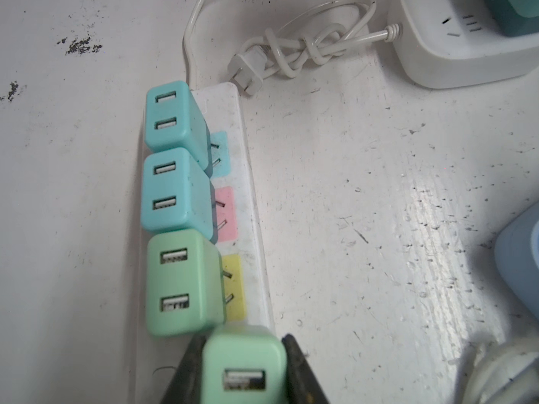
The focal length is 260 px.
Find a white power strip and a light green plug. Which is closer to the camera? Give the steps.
White power strip: at (250, 197), depth ≈ 16.7 cm
Light green plug: at (243, 375), depth ≈ 7.6 cm
Comparison: 7.6 < 16.7
Closer: light green plug
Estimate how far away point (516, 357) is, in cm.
12.8
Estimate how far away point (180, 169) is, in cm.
12.8
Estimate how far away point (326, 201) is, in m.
0.19
